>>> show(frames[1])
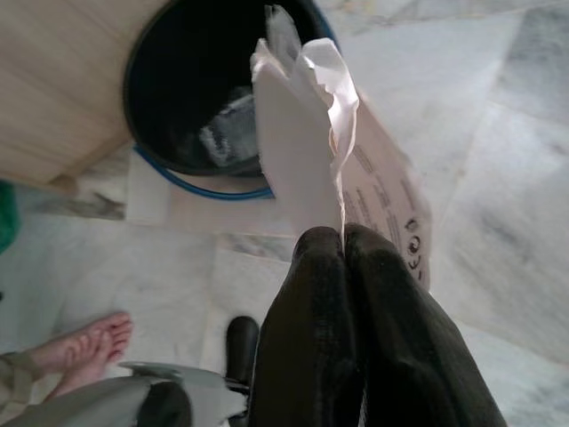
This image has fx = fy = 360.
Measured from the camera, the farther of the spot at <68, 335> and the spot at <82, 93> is the spot at <68, 335>.
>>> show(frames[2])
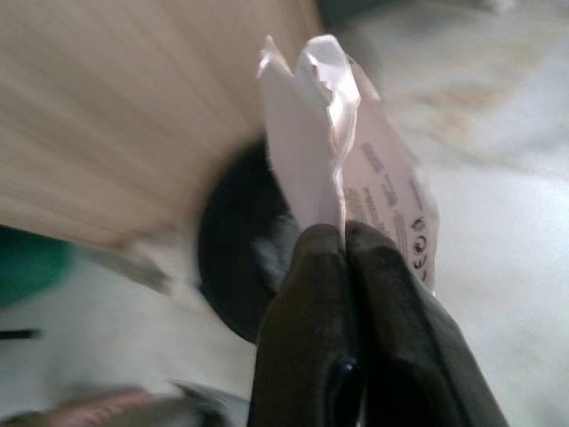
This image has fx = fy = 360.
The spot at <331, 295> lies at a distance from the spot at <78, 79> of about 41.0 cm.
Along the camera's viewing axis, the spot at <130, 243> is 85.9 cm out.
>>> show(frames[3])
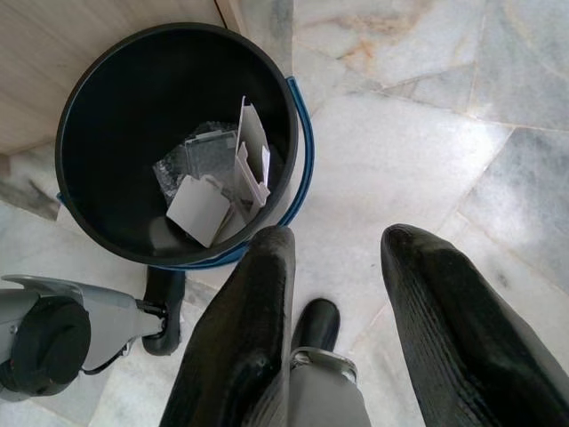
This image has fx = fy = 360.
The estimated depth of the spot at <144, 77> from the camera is 50.6 cm.
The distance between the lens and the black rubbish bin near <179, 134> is 64.6 cm.
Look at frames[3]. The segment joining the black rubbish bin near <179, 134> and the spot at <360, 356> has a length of 50.4 cm.
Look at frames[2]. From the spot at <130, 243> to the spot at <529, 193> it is 83.5 cm.
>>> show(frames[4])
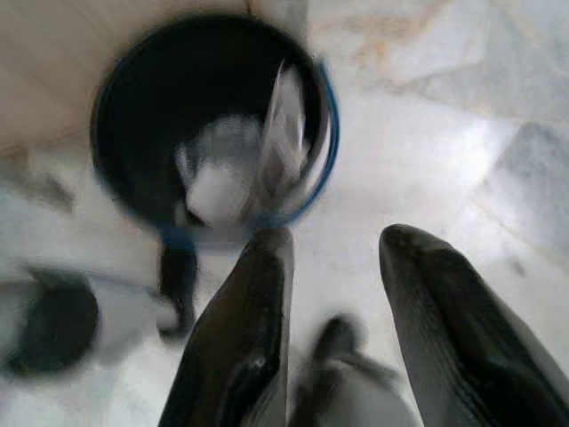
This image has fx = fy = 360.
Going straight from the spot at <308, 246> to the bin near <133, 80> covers 38.7 cm.
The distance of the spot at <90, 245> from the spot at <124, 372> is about 24.1 cm.
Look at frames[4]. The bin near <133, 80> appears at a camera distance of 49.7 cm.
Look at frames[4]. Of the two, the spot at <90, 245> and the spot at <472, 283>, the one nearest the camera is the spot at <472, 283>.
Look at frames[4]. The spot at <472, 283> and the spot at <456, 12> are 81.3 cm apart.
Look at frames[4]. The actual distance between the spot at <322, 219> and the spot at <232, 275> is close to 59.1 cm.
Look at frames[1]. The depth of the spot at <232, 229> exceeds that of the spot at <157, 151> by 22.1 cm.
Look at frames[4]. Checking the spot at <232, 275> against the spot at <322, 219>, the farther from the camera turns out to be the spot at <322, 219>.
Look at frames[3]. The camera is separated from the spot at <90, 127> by 47.7 cm.
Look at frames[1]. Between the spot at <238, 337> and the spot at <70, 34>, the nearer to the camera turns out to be the spot at <70, 34>.
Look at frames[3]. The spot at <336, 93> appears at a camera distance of 68.4 cm.
